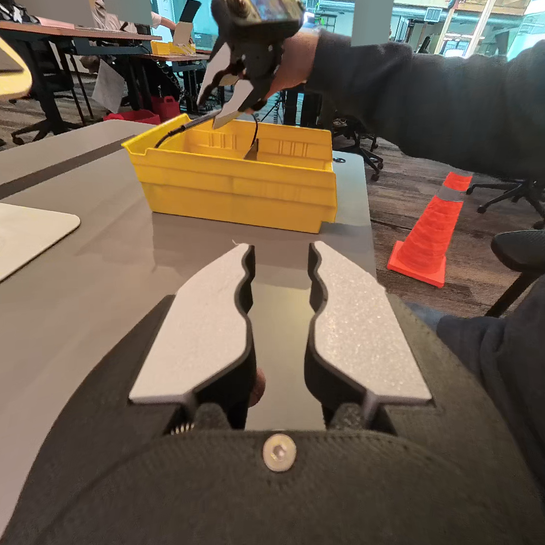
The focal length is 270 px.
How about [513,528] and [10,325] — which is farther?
[10,325]

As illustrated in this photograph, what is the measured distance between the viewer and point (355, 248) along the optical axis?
38.8 cm

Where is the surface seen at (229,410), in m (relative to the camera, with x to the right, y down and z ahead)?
(-0.033, 0.106, 0.209)

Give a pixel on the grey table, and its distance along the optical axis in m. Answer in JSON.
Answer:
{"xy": [83, 293], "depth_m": 0.292}

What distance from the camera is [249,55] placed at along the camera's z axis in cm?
35.6

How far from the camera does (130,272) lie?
0.320 metres

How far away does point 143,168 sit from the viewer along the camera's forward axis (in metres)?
0.370

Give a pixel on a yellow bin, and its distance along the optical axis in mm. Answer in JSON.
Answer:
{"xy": [238, 189], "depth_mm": 372}

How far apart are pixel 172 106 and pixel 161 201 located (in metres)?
3.495

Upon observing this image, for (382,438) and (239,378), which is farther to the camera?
(239,378)

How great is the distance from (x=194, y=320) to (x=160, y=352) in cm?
1.4

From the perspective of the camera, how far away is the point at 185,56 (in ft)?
9.501

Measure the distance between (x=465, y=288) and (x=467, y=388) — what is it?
1.671 meters

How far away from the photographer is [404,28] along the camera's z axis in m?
4.557

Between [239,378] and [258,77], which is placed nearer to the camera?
[239,378]

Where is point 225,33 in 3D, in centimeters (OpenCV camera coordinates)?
(-5.1, -26.1, 28.8)

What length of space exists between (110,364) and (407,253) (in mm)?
1568

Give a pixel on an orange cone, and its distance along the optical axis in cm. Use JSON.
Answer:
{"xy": [425, 231], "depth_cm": 131.9}

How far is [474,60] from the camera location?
0.316m

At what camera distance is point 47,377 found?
0.736 ft
